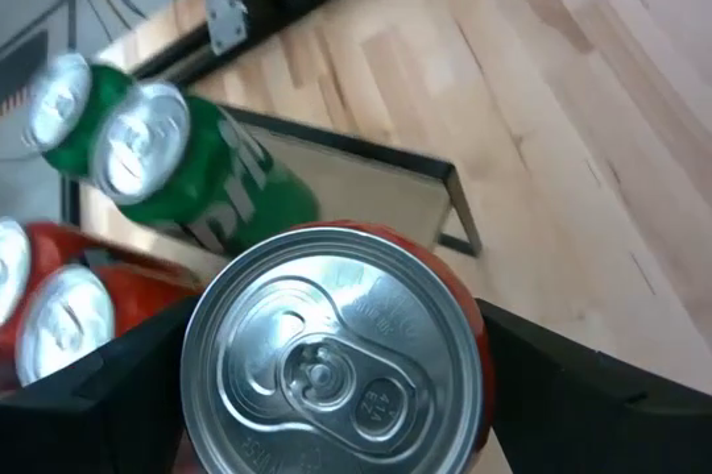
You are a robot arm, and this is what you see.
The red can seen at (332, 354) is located 3.0 centimeters from the end effector's fingertips.
